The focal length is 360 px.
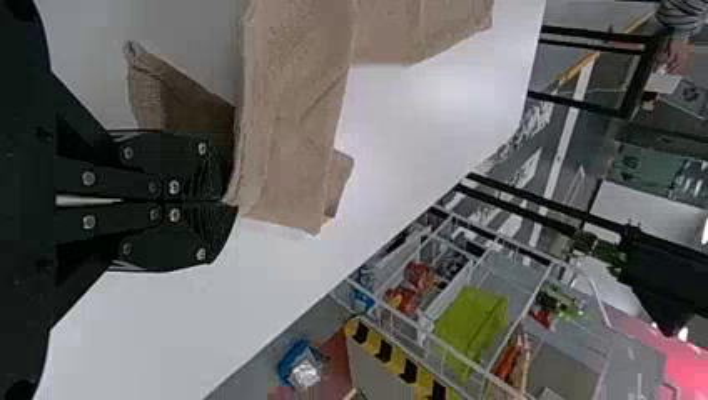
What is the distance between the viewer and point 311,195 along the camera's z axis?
0.39 m

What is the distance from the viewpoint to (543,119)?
4.03 metres

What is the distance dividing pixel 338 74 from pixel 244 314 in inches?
11.47

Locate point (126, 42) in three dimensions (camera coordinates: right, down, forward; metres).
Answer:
(-0.157, -0.105, 0.241)

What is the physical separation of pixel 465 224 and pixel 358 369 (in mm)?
1332

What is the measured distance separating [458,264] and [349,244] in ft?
7.47

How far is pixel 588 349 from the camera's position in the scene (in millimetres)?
2015

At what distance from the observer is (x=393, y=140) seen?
0.52m

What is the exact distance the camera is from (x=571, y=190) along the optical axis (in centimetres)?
757.1

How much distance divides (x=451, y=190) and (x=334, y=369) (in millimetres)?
1528

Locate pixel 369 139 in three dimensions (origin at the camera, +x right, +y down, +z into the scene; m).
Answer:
(0.014, -0.079, 0.480)

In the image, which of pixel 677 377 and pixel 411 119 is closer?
pixel 411 119

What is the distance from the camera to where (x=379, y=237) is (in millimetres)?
595

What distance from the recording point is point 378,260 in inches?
80.30

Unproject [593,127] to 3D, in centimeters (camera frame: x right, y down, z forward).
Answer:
(444.1, -135.0, 682.1)

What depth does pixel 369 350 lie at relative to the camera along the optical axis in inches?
88.33

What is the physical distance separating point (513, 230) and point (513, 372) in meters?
4.04

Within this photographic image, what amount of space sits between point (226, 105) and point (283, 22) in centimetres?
8.6

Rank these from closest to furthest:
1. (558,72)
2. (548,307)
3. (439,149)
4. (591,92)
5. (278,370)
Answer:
(439,149)
(548,307)
(278,370)
(558,72)
(591,92)

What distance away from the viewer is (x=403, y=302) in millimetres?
1712

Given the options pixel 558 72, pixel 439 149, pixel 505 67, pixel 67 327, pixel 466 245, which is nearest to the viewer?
pixel 67 327

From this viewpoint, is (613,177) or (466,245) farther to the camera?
(613,177)

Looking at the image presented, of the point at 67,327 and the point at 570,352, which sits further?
the point at 570,352
